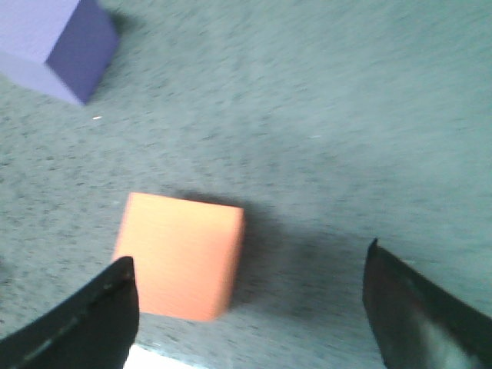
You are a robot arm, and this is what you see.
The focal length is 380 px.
Does the purple cube at column 58, row 44 lie left or right of the jaws?
=> left
Does the end effector need a leftward or rightward shift to align with the orange cube at column 183, row 242?
=> left
Tool tip moves 49 millimeters along its heading. Still short of the orange cube at column 183, row 242 afterwards?
=> Yep.
Suppose you drive the end effector forward by 210 millimeters. Would you still come up short of the purple cube at column 58, row 44?
=> Nope.
